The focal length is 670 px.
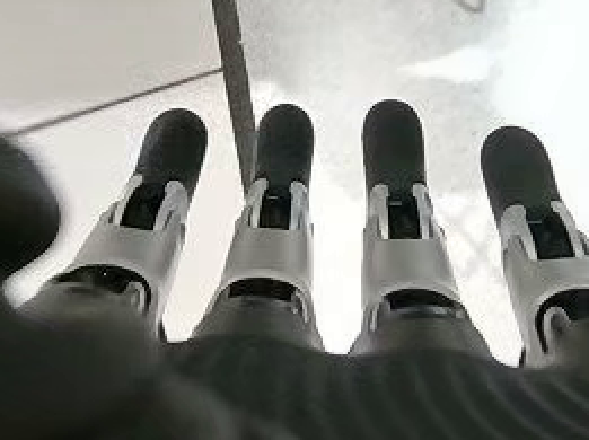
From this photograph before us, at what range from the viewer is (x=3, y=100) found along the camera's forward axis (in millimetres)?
323

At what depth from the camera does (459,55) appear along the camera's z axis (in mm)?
567

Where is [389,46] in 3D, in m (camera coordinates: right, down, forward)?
(0.083, -0.154, 0.582)

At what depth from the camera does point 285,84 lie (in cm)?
62.0

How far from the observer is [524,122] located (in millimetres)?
569

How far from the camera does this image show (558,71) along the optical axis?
0.55 meters

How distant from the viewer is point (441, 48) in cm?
56.9

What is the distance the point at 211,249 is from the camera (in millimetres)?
508

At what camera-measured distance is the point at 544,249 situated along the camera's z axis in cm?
10.2

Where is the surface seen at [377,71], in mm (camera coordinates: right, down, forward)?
(74, -134, 592)

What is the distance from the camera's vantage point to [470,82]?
22.52 inches

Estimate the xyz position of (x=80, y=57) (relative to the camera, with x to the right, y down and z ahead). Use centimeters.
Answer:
(-12.2, -9.3, 37.4)
